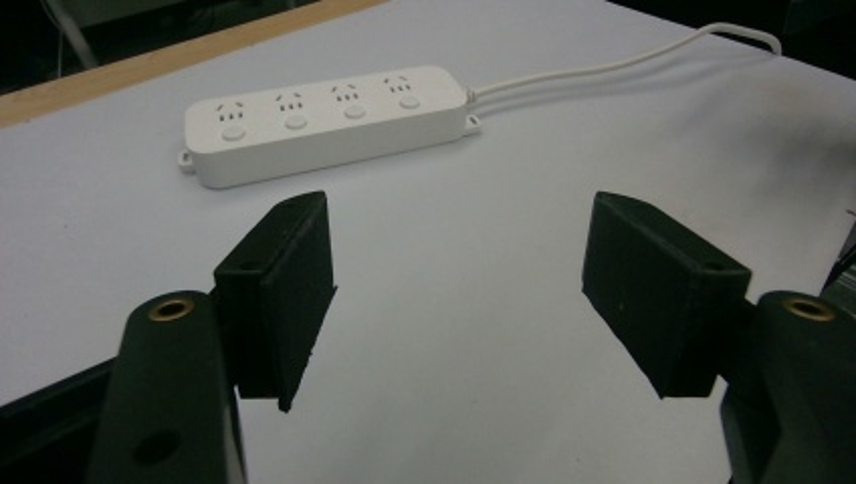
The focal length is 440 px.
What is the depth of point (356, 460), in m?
0.19
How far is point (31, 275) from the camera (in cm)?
25.5
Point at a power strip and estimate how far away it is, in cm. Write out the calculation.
Pixel: (263, 136)
Endpoints: (188, 148), (467, 102)
Span in pixels = √((467 - 188)² + (148 - 102)²) = 283 px
True span ≈ 19.8 cm
Distance = focal length × true span / span in pixels = 440 × 19.8 / 283 = 30.8 cm
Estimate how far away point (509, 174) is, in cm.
32.7
